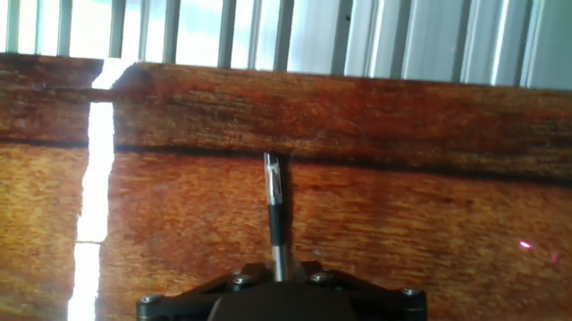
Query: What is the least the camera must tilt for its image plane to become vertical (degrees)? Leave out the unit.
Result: 83
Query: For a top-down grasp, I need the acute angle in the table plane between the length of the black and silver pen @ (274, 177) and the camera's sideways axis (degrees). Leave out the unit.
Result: 86
